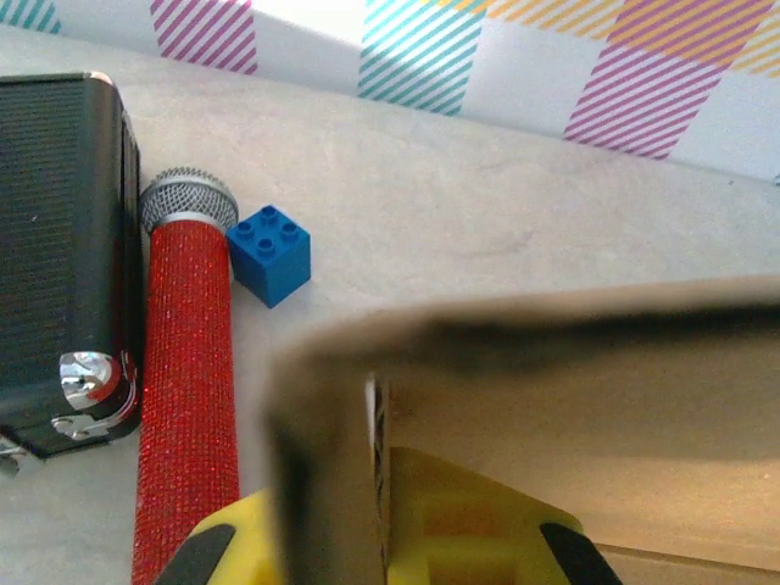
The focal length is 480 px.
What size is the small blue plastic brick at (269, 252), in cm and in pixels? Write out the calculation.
Actual size: about 4.8 cm
Endpoints: (244, 219), (297, 287)
Size in the image = sqrt((297 - 244)^2 + (287 - 219)^2) = 86 px
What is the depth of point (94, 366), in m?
0.173
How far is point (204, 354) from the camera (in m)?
0.208
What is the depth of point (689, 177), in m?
0.384
